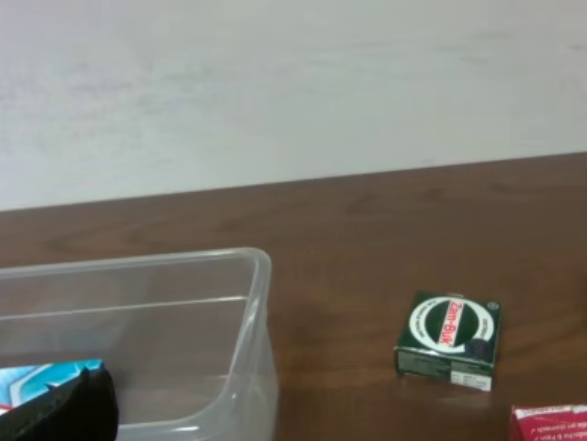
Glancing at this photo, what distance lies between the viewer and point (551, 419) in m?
0.227

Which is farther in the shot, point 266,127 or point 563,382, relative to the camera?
point 266,127

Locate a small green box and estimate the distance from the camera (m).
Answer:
(450, 339), 0.303 m

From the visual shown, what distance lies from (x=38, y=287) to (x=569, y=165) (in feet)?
1.776

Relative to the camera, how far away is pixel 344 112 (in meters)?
0.571

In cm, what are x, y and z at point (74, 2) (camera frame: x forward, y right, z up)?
(54.1, -22.2, 22.4)

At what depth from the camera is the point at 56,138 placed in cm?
61.7

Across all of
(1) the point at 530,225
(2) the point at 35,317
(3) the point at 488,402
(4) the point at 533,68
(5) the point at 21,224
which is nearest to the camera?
(3) the point at 488,402

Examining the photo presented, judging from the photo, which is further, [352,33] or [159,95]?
[159,95]

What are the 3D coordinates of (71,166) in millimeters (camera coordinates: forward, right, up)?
(633, -265, 64)

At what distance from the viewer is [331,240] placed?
47.8 cm

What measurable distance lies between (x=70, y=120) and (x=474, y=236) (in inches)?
18.60

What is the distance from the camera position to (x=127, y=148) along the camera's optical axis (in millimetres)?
616

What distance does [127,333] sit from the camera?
0.333m

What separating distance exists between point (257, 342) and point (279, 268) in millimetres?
208

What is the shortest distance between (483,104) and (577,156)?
0.448ft

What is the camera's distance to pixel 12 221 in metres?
0.644

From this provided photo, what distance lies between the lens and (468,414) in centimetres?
27.8
